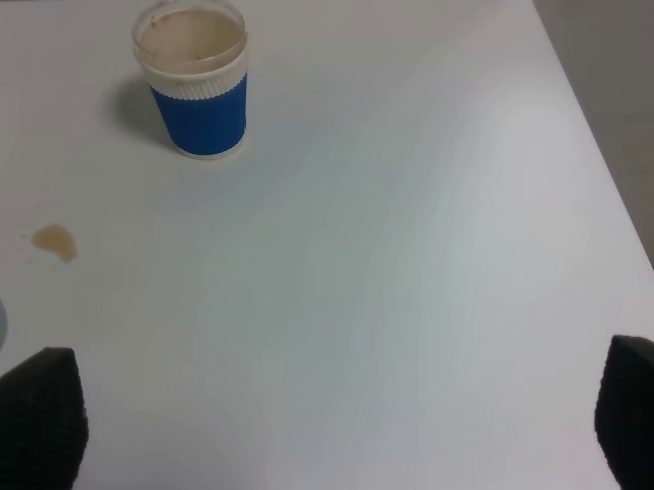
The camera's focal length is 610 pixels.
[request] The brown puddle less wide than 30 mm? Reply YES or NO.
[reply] YES
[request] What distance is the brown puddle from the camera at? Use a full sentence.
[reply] The brown puddle is at a depth of 410 mm.
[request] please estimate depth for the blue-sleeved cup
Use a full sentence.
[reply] The camera is separated from the blue-sleeved cup by 397 mm.
